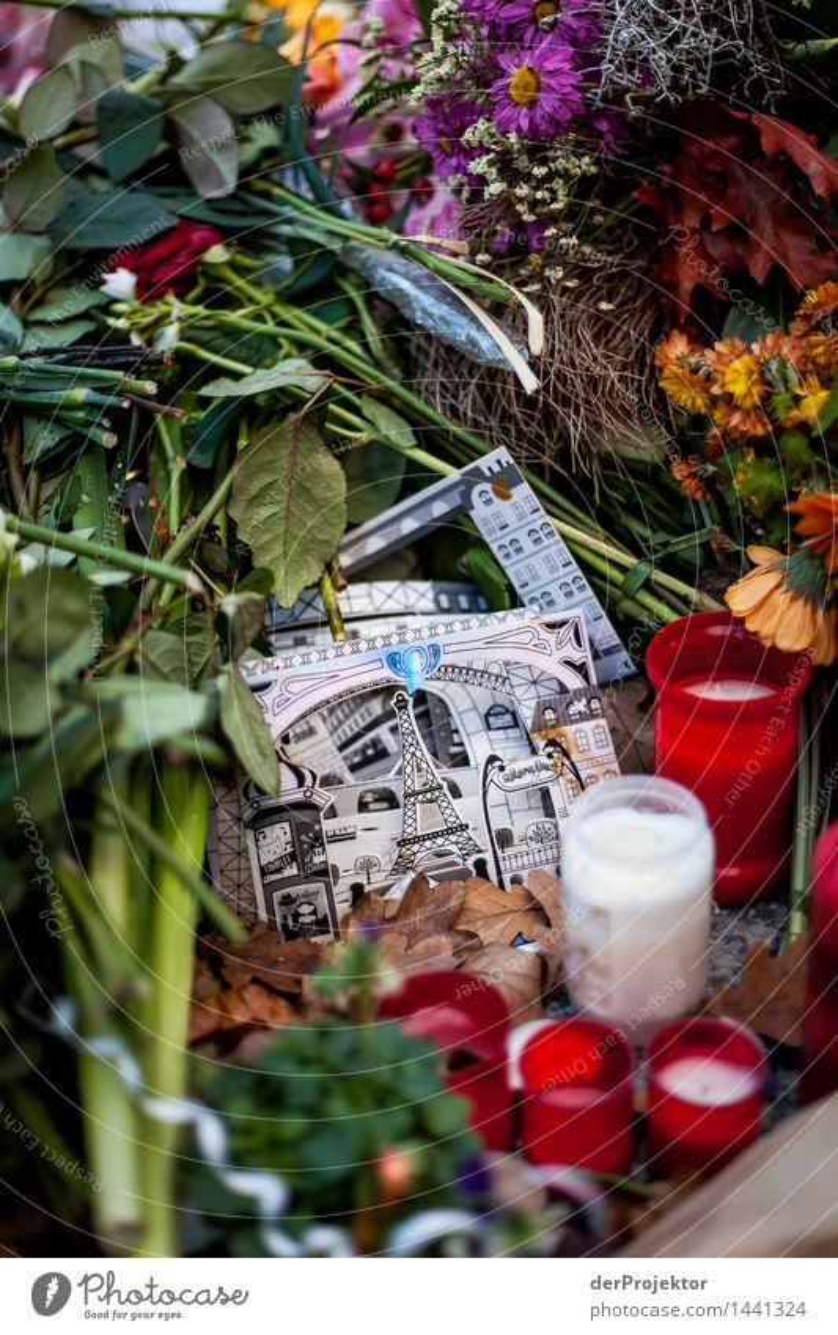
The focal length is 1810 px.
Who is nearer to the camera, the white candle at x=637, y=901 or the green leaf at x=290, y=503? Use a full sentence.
Weighing the white candle at x=637, y=901 against the green leaf at x=290, y=503 for camera distance, the nearer is the white candle.
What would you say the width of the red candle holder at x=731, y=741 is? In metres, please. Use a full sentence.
The width of the red candle holder at x=731, y=741 is 0.060 m.
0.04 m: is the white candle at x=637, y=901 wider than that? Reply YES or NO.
YES
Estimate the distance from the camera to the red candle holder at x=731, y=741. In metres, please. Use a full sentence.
The photo places the red candle holder at x=731, y=741 at a depth of 0.757 m.
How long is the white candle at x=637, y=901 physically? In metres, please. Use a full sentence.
Measured end to end, the white candle at x=637, y=901 is approximately 0.100 m.
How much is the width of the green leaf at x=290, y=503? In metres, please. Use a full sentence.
For the green leaf at x=290, y=503, the width is 0.053 m.
